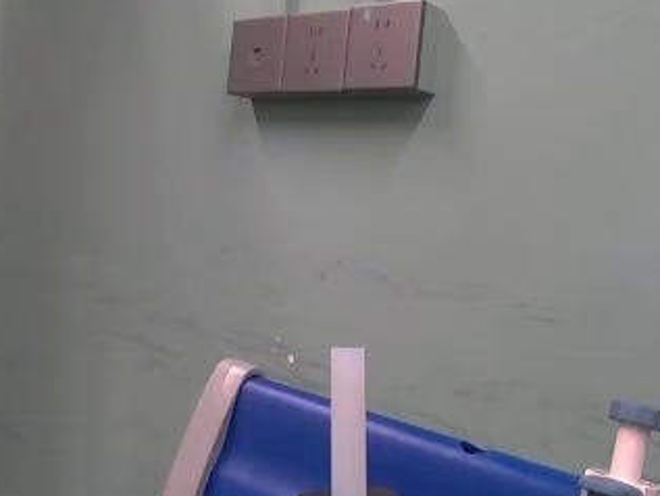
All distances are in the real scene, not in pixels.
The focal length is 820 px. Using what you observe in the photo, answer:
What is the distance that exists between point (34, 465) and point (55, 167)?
18.09 inches

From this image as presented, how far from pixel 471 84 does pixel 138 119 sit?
52.1cm

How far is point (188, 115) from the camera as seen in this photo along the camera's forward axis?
105.6 cm

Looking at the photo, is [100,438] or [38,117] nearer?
[100,438]

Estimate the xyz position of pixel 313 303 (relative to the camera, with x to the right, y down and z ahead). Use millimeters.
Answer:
(-19, 60, 899)

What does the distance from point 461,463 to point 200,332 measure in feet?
2.311

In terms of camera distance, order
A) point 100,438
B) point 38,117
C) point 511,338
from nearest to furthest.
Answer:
point 511,338 < point 100,438 < point 38,117

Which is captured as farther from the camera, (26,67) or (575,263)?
(26,67)

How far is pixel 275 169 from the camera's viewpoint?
3.114 feet

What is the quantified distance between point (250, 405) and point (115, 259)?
775 mm

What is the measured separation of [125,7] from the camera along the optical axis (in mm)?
1156

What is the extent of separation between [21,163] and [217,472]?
1043mm

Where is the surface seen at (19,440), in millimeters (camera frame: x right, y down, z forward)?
(-489, 303, 1277)

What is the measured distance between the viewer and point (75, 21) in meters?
1.239

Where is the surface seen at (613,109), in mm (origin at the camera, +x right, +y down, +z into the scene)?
(239, -117, 699)

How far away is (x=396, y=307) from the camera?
829 mm

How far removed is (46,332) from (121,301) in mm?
196

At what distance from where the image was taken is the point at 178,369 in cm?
103.9

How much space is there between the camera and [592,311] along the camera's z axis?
2.299ft

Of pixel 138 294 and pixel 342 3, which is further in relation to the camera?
pixel 138 294

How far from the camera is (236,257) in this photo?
98.2 centimetres

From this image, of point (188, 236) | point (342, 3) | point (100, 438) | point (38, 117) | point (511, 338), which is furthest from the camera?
point (38, 117)

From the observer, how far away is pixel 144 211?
1103mm
